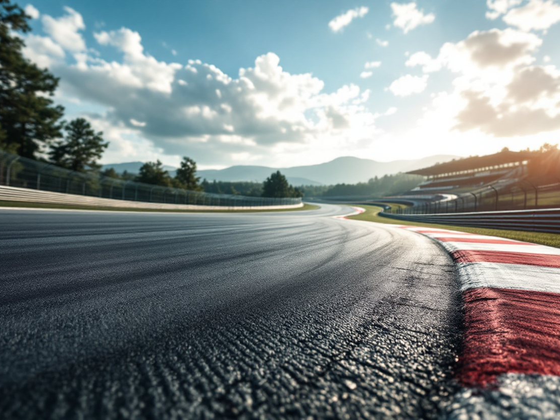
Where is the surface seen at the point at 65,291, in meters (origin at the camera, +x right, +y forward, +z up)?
(-1.60, 2.01, -0.61)

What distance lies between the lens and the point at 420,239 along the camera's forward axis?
6.33 metres

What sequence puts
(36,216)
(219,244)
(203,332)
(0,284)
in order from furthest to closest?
1. (36,216)
2. (219,244)
3. (0,284)
4. (203,332)

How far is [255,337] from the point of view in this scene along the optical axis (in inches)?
53.8

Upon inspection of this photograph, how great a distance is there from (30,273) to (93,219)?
24.6ft

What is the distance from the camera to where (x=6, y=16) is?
23844mm

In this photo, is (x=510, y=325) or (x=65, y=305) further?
(x=65, y=305)

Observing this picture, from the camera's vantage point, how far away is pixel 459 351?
4.08ft

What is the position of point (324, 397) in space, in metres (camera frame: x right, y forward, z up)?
(0.15, 0.91, -0.65)

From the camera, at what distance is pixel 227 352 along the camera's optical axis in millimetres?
1217

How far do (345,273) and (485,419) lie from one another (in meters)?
2.04

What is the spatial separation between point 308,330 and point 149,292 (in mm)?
1319

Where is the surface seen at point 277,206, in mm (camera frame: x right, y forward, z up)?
(-429, 49620, 697)

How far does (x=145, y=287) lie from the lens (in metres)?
2.18

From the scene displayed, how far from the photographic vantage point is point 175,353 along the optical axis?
1189mm

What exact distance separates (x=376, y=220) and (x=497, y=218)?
25.8 feet

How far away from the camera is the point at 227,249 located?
416cm

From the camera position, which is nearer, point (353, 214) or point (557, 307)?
point (557, 307)

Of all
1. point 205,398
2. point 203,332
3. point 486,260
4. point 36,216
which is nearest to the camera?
point 205,398

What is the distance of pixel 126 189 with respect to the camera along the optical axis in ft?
79.8

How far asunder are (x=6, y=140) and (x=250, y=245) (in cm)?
3424

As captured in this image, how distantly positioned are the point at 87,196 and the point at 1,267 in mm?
21283

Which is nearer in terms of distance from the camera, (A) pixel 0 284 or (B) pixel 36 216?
(A) pixel 0 284
